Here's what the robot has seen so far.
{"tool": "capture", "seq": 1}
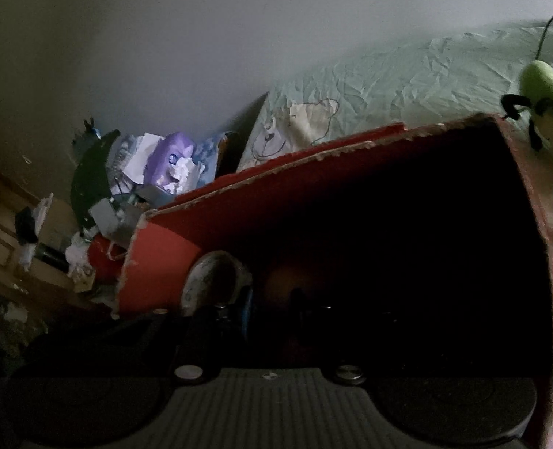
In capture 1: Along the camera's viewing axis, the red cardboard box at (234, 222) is 22.3 centimeters out.
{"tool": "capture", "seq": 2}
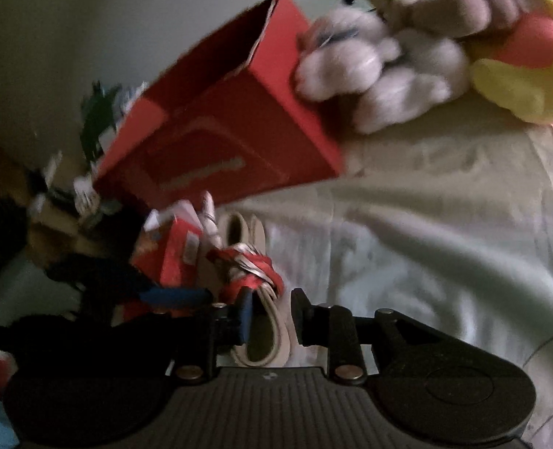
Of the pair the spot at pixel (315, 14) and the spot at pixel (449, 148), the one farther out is the spot at pixel (315, 14).
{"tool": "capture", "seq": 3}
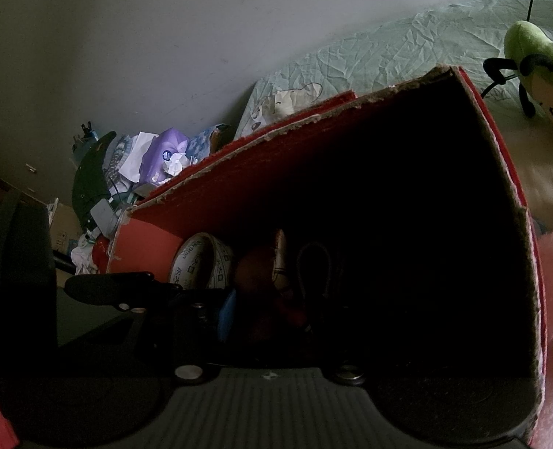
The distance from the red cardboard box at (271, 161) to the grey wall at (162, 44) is 49.1 centimeters.
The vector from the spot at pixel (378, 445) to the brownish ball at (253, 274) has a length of 17.8 centimeters.
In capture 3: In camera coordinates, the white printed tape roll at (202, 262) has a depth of 28.2 centimeters.
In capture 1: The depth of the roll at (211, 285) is 28.1 centimeters.
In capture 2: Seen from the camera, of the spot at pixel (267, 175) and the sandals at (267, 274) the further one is the spot at pixel (267, 175).
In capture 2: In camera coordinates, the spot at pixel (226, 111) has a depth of 17.7 centimeters.
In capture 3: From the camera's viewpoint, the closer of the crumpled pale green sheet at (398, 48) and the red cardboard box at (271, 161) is the red cardboard box.
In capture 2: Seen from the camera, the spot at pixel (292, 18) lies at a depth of 21.4 centimeters.
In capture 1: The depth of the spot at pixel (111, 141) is 55.8 centimeters.
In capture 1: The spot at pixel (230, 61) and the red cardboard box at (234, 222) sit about 40.5 centimeters from each other.
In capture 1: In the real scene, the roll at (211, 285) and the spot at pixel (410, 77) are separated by 36.9 centimeters, point to point.
